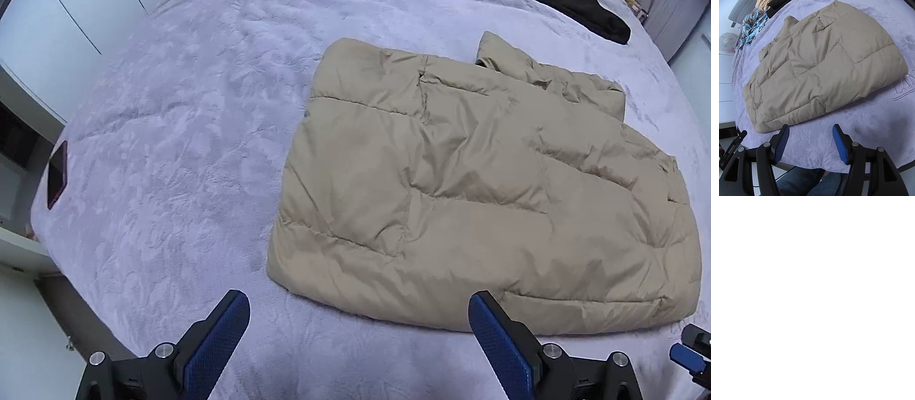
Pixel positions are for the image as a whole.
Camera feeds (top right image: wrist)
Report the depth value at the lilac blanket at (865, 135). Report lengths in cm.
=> 14.5 cm.
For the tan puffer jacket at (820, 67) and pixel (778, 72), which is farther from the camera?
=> Pixel (778, 72).
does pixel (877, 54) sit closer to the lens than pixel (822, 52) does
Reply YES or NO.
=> YES.
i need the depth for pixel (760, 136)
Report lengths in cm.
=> 35.6 cm.
